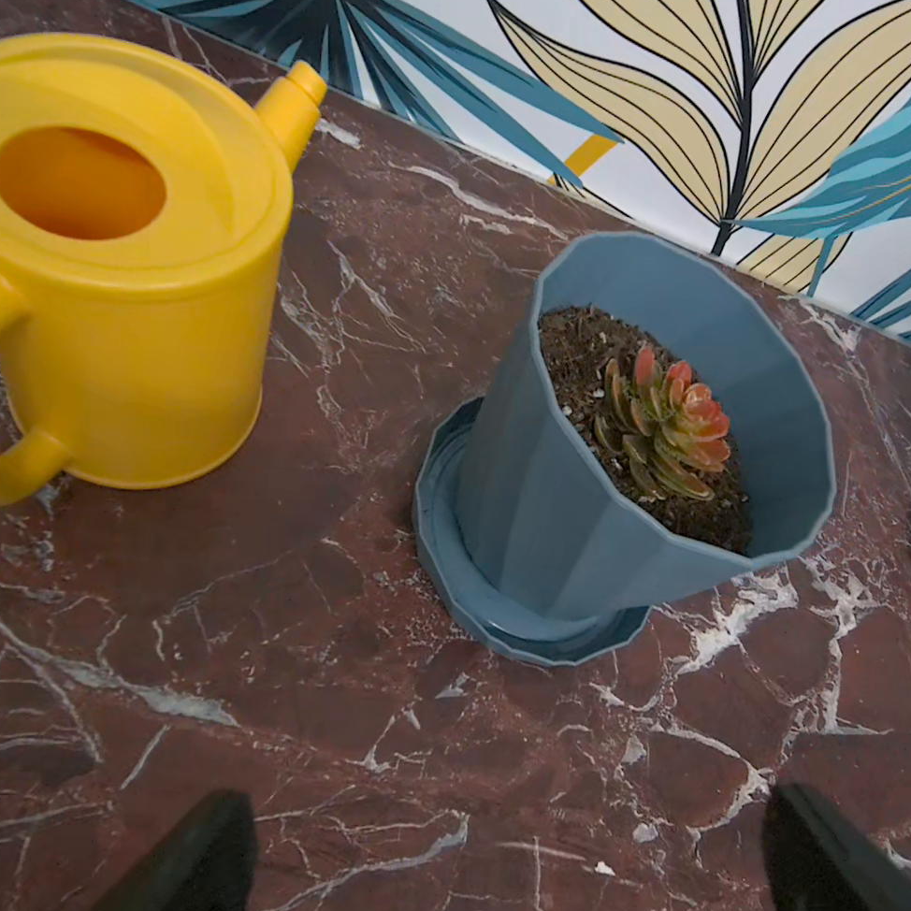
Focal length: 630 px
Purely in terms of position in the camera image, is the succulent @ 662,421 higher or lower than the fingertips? In the camera image, the succulent @ 662,421 appears higher than the fingertips.
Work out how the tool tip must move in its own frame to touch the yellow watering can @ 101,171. You'd move 12.4 cm to the left, 7.4 cm up and 14.5 cm forward.
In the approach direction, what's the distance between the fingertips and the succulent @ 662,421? Close to 16.3 cm.
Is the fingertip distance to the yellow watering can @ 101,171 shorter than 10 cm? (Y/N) N.
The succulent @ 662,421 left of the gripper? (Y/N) N.
